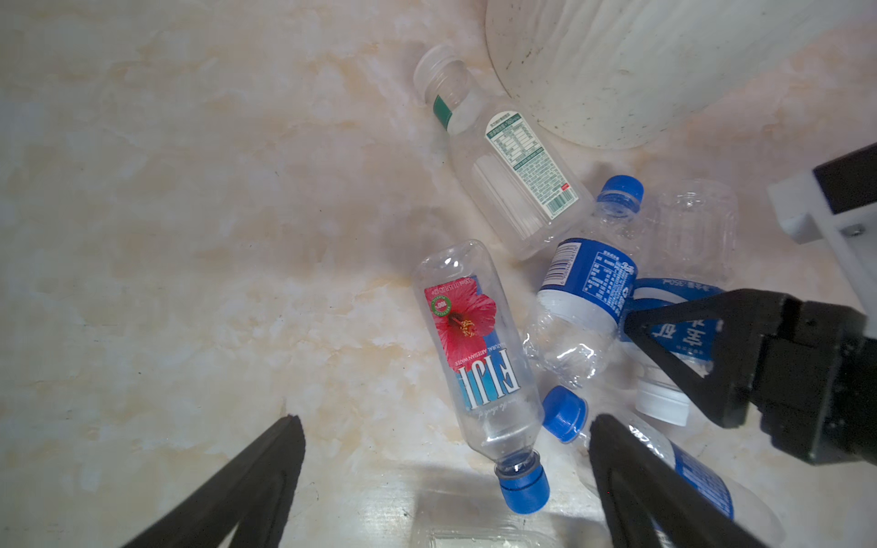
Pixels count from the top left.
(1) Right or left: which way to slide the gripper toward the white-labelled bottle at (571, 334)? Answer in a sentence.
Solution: In this image, the white-labelled bottle at (571, 334) sits on the gripper's right.
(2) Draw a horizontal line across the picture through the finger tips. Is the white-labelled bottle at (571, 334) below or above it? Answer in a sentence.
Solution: In the picture, the white-labelled bottle at (571, 334) is above the finger tips.
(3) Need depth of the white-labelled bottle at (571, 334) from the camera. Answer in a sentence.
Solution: The camera sees the white-labelled bottle at (571, 334) at a depth of 19.4 centimetres.
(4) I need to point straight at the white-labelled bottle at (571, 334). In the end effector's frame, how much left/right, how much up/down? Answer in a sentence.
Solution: Aligning the claw with the white-labelled bottle at (571, 334) in the end effector's frame takes 8.3 centimetres to the right and 3.8 centimetres down.
